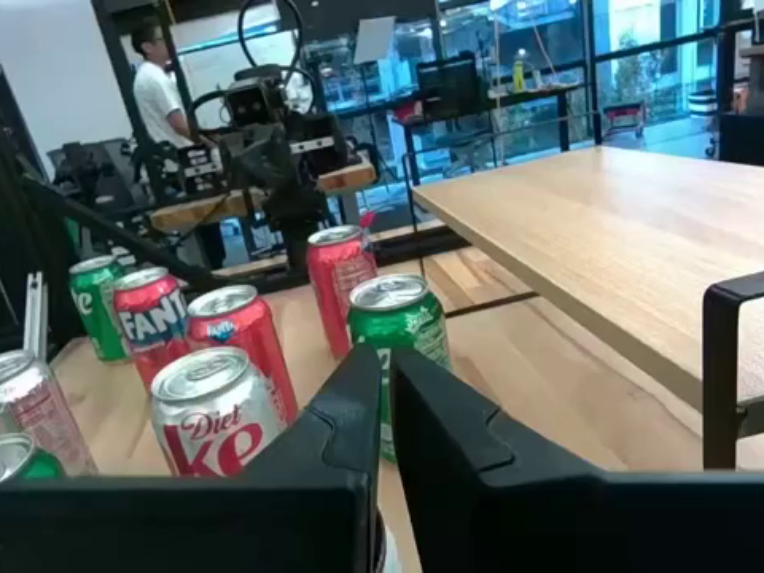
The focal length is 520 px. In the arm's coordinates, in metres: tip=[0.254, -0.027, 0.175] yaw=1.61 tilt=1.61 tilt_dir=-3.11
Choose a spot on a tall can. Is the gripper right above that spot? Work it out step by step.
Tall can: pixel (217, 422)
Going straight down, the gripper lands at: (420, 511)
Gap right in the picture ≈ -0.094 m
Gap up in the picture ≈ 0.134 m
Picture right, in the arm's axes = (cos(yaw), sin(yaw)) = (cos(1.61), sin(1.61)) = (-0.039, 0.999)
Picture up, in the arm's axes = (-sin(yaw), cos(yaw)) = (-0.999, -0.039)
Move = gap right × picture right + gap up × picture up = -0.094 × (-0.039, 0.999) + 0.134 × (-0.999, -0.039) = (-0.130, -0.099) m
Goal = tip + move = (0.254, -0.027) + (-0.130, -0.099) = (0.124, -0.126) m
Distance to move = √((-0.130)² + (-0.099)²) = 0.163 m
Lined up (within 0.02 m)? 0.163 ≥ 0.02, so no
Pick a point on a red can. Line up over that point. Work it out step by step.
Red can: pixel (341, 261)
Going straight down, the gripper lands at: (420, 511)
Gap right in the picture ≈ -0.028 m
Gap up in the picture ≈ 0.365 m
Picture right, in the arm's axes = (cos(yaw), sin(yaw)) = (cos(1.61), sin(1.61)) = (-0.039, 0.999)
Picture up, in the arm's axes = (-sin(yaw), cos(yaw)) = (-0.999, -0.039)
Move = gap right × picture right + gap up × picture up = -0.028 × (-0.039, 0.999) + 0.365 × (-0.999, -0.039) = (-0.364, -0.042) m
Goal = tip + move = (0.254, -0.027) + (-0.364, -0.042) = (-0.110, -0.069) m
Distance to move = √((-0.364)² + (-0.042)²) = 0.366 m
Lined up before moving (within 0.02 m)? 0.366 ≥ 0.02, so no
